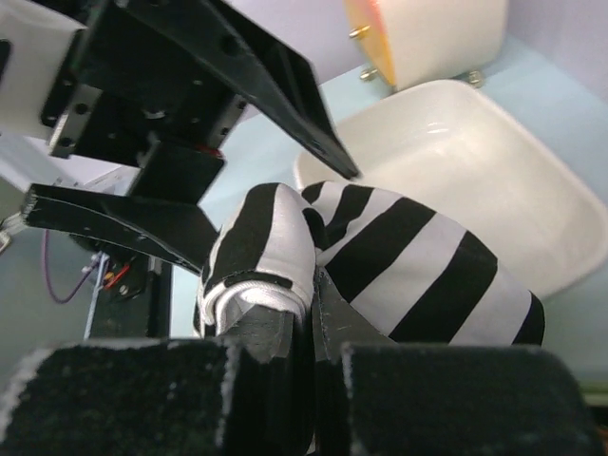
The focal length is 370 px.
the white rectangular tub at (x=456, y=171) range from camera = 53.1 cm
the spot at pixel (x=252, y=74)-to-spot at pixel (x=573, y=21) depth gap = 34.9 cm
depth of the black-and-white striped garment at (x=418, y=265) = 17.5 cm
